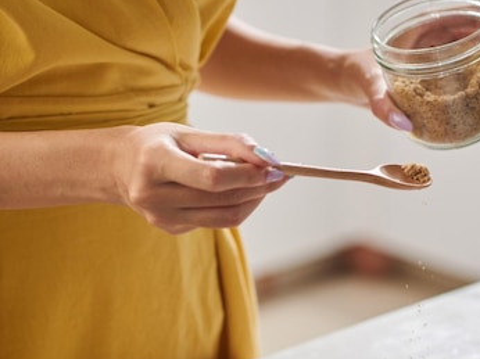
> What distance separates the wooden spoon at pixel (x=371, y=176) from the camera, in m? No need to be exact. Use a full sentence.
The estimated depth of the wooden spoon at pixel (x=371, y=176) from the camera is 1.2 m.
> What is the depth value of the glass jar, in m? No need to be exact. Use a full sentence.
The glass jar has a depth from the camera of 1.3 m.
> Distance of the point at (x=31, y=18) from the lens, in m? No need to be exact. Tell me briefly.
The point at (x=31, y=18) sits 1.3 m from the camera.
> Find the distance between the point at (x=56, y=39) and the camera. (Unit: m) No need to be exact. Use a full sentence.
The z-distance from the camera to the point at (x=56, y=39) is 1.3 m.
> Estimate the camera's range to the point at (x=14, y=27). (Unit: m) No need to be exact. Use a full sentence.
Seen from the camera, the point at (x=14, y=27) lies at a depth of 1.3 m.
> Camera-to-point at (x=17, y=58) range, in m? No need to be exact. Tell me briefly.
The point at (x=17, y=58) sits 1.3 m from the camera.
